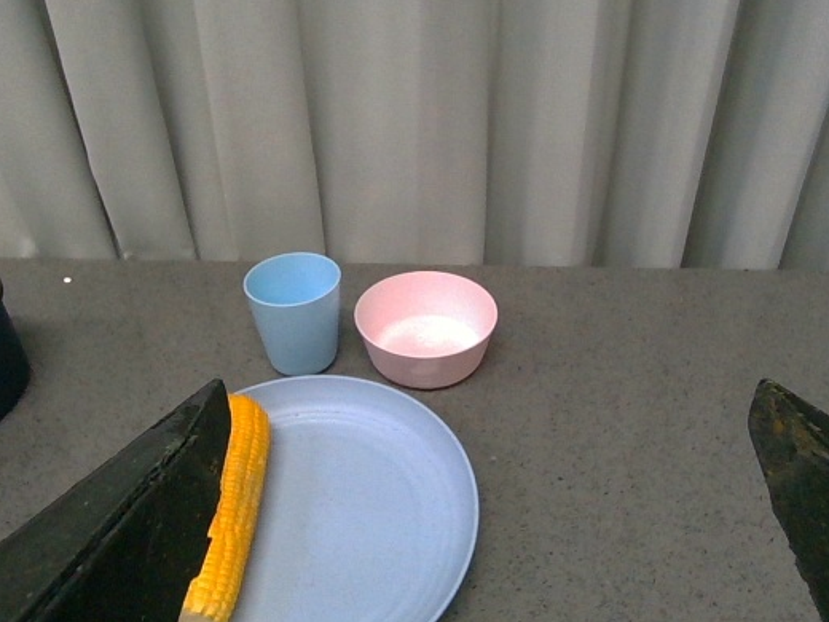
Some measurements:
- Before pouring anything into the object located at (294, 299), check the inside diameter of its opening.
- 2.8 inches
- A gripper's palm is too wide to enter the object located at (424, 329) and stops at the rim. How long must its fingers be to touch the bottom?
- 1.7 inches
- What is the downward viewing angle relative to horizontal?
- 36°
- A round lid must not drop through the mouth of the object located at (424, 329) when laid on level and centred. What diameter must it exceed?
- 4.4 inches
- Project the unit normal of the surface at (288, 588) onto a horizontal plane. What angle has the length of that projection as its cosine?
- 88°
